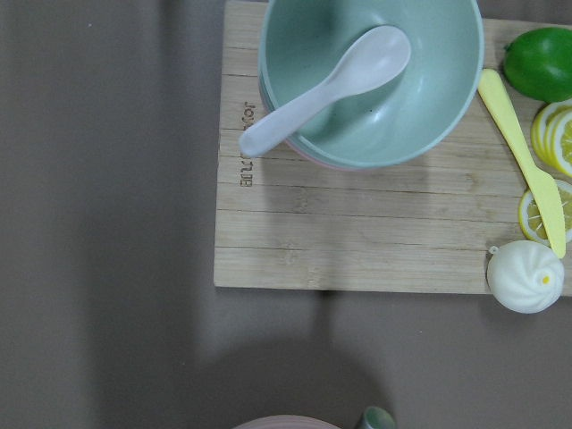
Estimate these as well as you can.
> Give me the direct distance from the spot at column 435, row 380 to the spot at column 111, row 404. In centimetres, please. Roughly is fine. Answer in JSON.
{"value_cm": 28}
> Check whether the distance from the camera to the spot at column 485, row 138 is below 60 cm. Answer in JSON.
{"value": true}
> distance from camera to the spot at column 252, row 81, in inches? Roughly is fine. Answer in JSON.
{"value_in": 14}
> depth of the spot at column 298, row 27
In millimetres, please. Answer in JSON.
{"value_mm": 274}
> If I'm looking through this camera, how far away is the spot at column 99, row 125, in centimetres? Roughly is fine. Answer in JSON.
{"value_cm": 35}
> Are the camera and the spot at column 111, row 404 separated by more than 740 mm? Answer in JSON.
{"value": false}
